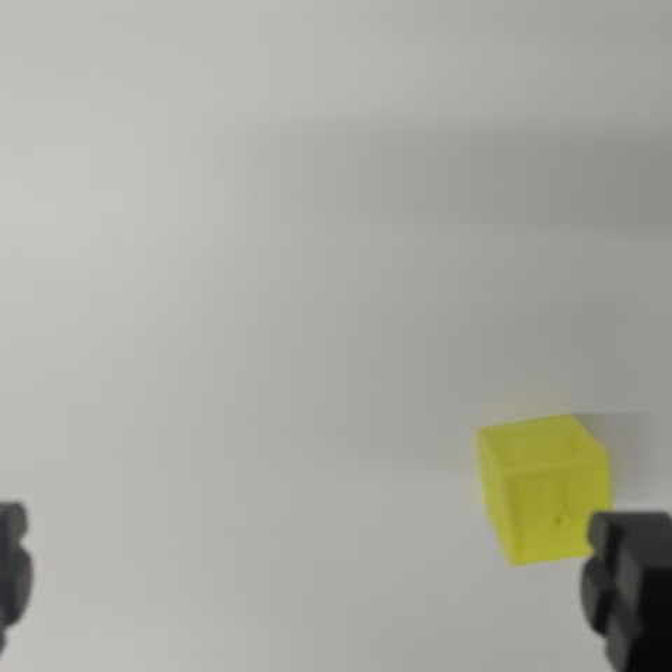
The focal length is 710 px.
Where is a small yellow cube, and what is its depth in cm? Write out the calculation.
Position in the image: (543, 468)
Edge pixels: (538, 419), (557, 558)
Size in pixels = √((557 - 538)² + (558 - 419)²) = 140 px
Actual size ≈ 7.2 cm
Distance = focal length × actual size / size in pixels = 710 × 7.2 / 140 = 36.5 cm
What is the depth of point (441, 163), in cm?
35.9
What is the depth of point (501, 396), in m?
0.396
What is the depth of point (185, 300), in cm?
38.0
